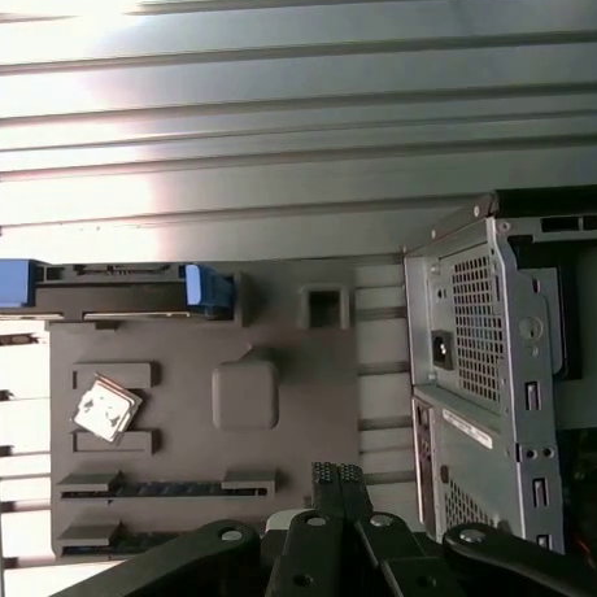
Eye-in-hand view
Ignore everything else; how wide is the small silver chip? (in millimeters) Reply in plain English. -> It's about 37 mm across.
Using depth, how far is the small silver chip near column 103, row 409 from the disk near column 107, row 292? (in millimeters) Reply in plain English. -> I get 163 mm.
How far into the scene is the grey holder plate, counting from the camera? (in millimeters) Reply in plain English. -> Roughly 369 mm from the viewpoint.
